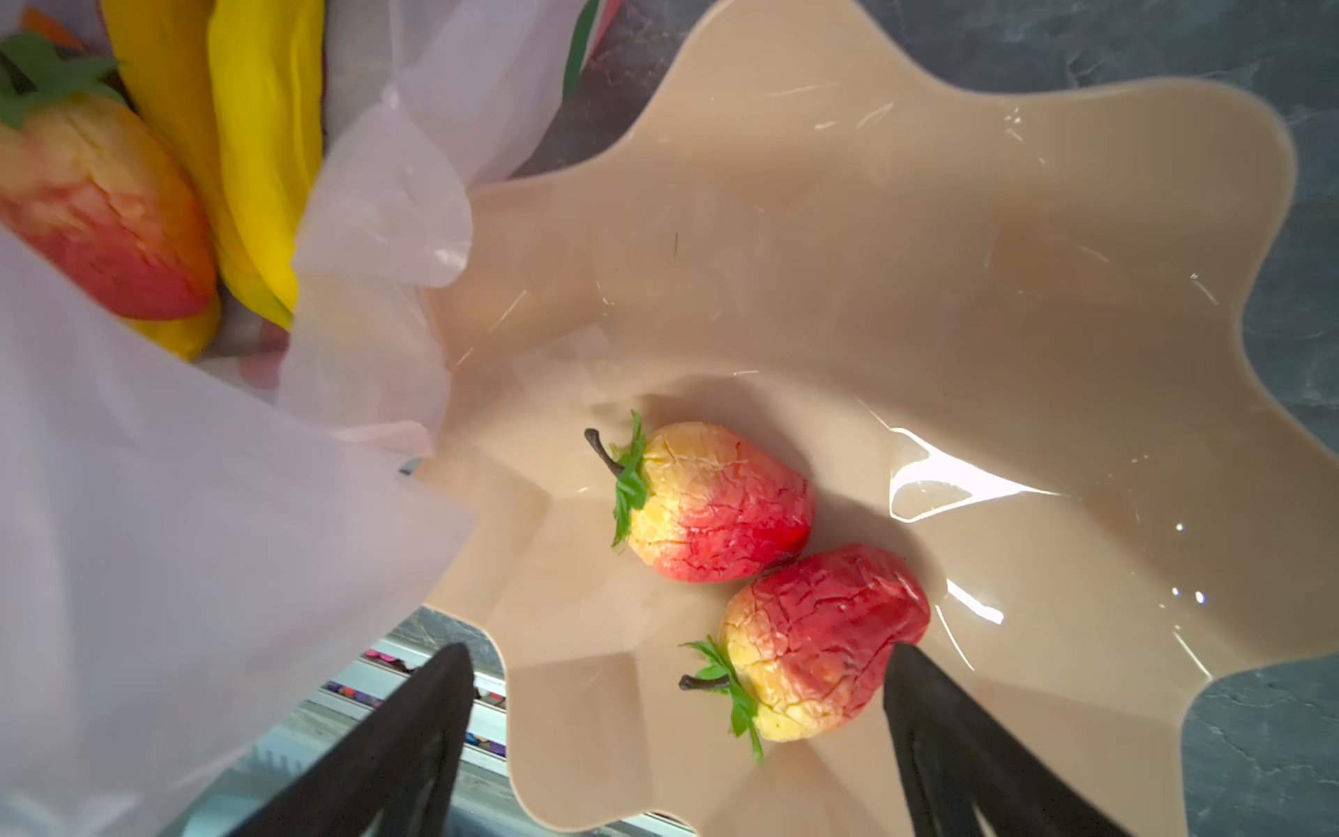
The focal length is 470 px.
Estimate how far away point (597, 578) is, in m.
0.191
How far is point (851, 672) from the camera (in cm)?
14.9
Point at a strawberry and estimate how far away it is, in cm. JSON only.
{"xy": [713, 510], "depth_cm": 14.9}
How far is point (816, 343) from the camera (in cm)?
16.9
